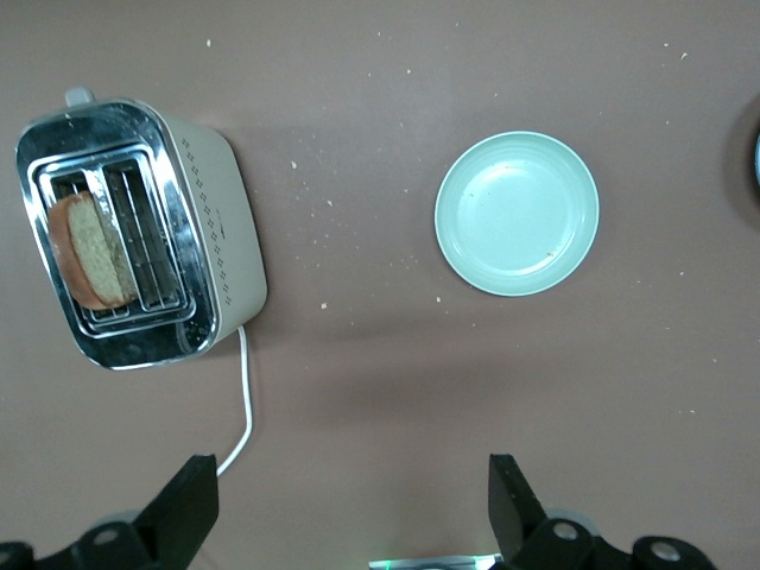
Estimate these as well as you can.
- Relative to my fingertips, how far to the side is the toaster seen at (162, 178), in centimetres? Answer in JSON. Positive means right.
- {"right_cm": -18.9}
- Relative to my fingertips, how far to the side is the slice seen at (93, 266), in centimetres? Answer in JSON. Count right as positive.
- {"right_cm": -24.0}
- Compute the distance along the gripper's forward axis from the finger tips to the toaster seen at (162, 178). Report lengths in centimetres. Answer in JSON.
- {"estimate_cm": 25.9}
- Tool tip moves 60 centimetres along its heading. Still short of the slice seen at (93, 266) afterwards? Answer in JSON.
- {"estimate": false}
